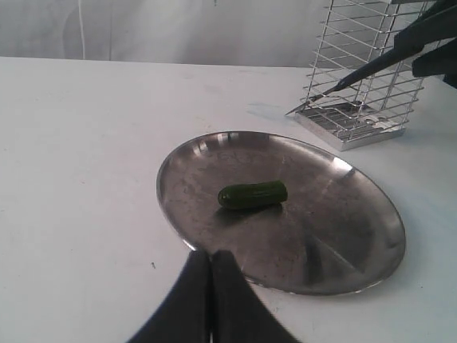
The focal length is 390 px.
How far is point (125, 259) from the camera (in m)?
0.329
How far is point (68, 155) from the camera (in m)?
0.439
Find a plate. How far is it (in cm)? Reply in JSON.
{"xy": [332, 240], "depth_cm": 38.9}
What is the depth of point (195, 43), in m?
0.789
